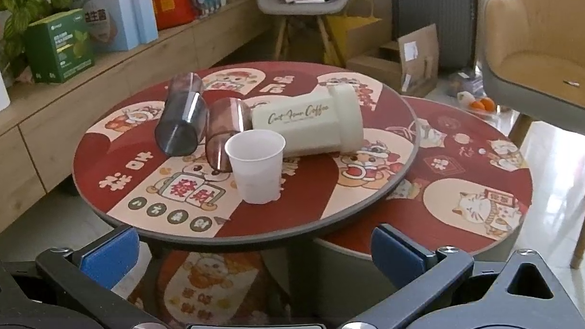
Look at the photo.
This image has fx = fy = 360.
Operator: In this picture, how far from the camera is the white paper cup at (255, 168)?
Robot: 36.4 centimetres
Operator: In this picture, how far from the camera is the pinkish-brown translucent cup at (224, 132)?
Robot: 42.9 centimetres
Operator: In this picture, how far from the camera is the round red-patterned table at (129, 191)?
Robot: 43.8 centimetres
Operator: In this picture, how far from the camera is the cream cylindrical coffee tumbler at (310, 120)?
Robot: 42.7 centimetres
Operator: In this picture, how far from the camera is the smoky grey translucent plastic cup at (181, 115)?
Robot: 48.5 centimetres
